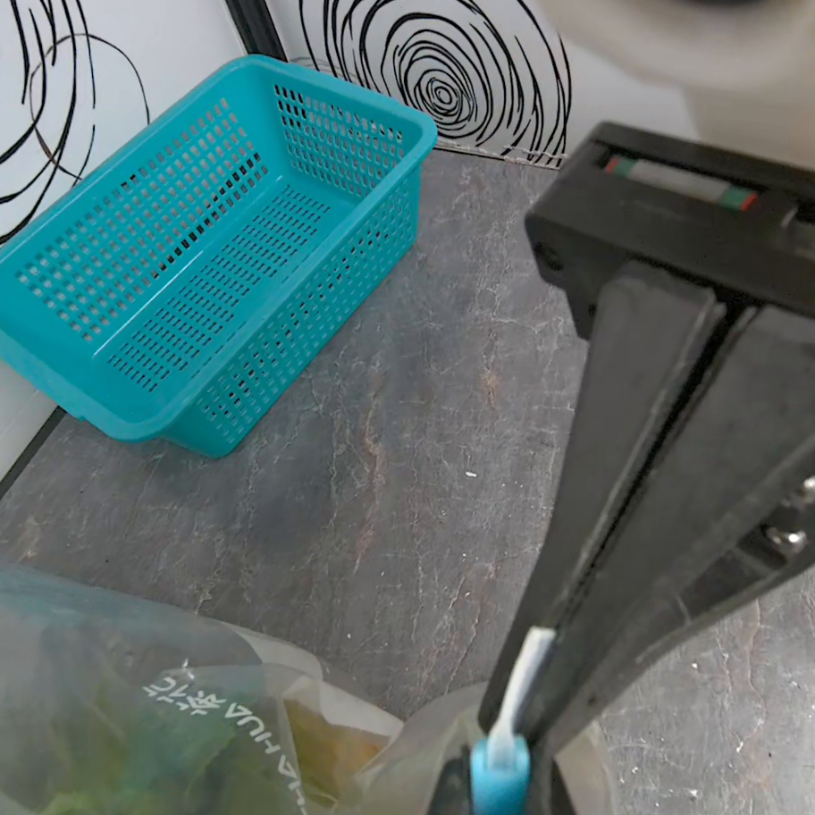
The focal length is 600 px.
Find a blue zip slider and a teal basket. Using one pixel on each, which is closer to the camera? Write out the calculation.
Blue zip slider: pixel (499, 800), depth ≈ 8.6 cm
Teal basket: pixel (201, 266), depth ≈ 61.4 cm
Comparison: 8.6 < 61.4
Answer: blue zip slider
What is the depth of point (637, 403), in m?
0.098
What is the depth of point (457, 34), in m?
0.618
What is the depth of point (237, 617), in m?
0.444
